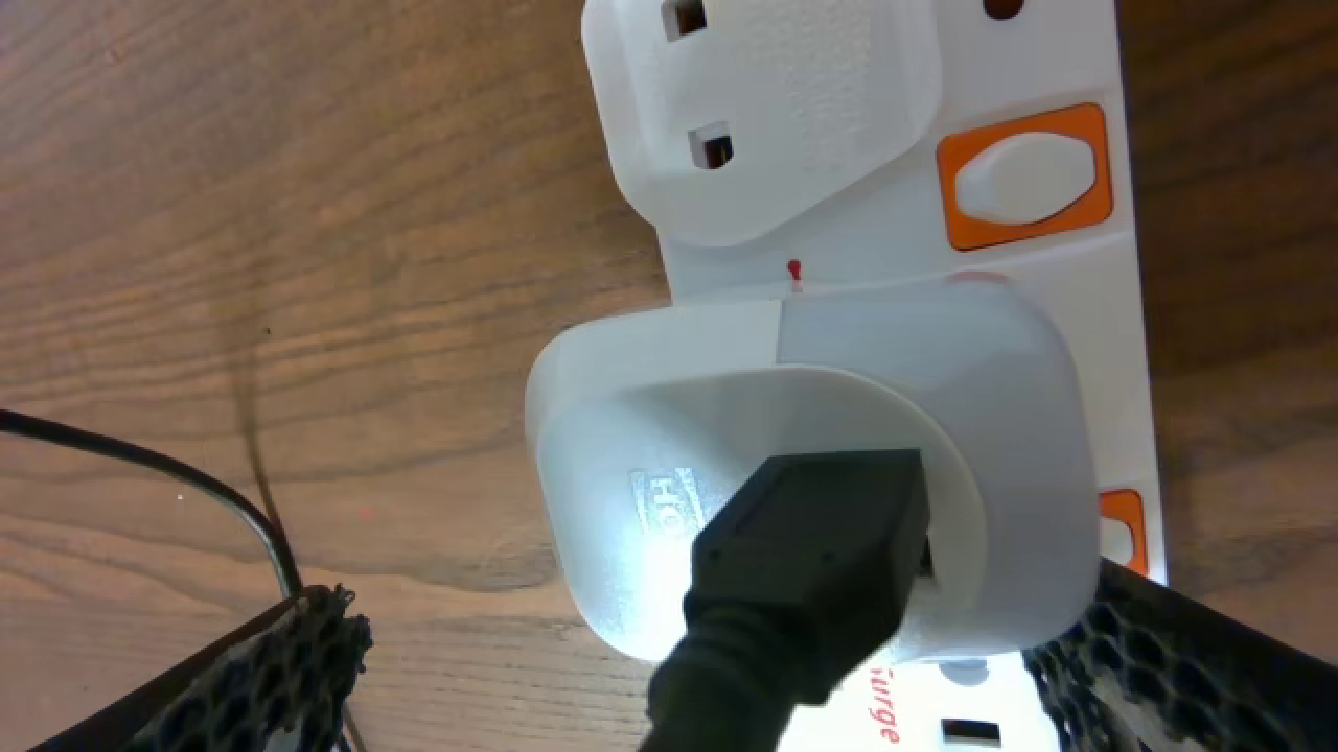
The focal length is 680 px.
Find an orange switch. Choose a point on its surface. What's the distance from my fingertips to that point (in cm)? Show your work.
Where the fingertips would meet: pixel (661, 621), depth ≈ 9.5 cm
Orange switch: pixel (987, 155), depth ≈ 8.8 cm
Ahead = object depth - fingertip depth = 8.8 - 9.5 = -0.7 cm
Right of the fingertips ≈ 4.3 cm
Down from the fingertips ≈ -6.3 cm
Straight-line distance = √(ahead² + right² + down²) = √((-0.7)² + 4.3² + (-6.3)²) = 7.7 cm
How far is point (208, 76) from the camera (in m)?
0.168
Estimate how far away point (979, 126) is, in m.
0.087
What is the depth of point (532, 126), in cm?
13.8
